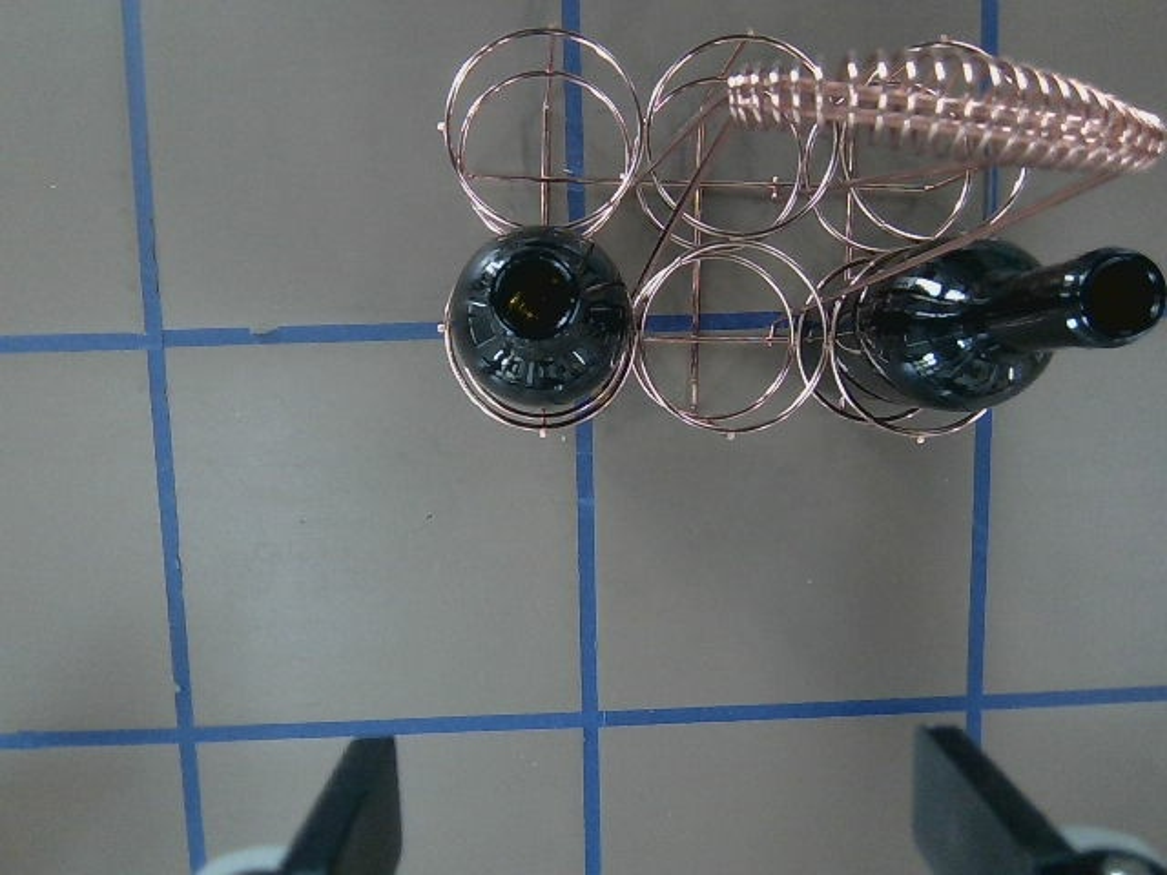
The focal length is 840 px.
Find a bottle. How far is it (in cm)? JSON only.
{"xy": [540, 308], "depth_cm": 23.6}
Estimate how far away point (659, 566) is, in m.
0.506
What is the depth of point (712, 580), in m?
0.508
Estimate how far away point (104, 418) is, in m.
0.486
